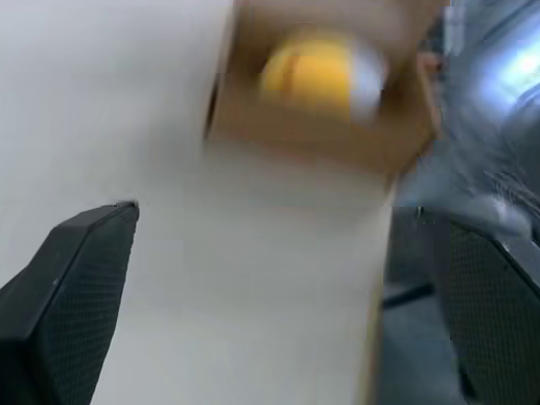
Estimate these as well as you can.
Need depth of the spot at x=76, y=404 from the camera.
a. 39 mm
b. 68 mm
b. 68 mm
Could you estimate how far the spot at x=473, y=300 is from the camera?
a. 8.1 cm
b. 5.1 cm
a. 8.1 cm
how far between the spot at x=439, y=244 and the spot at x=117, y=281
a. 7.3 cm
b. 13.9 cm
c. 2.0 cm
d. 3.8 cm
a. 7.3 cm
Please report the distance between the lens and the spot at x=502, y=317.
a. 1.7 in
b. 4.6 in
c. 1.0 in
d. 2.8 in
d. 2.8 in
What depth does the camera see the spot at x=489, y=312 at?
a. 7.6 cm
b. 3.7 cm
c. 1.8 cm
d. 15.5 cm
a. 7.6 cm
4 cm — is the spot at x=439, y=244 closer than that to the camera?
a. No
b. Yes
a. No
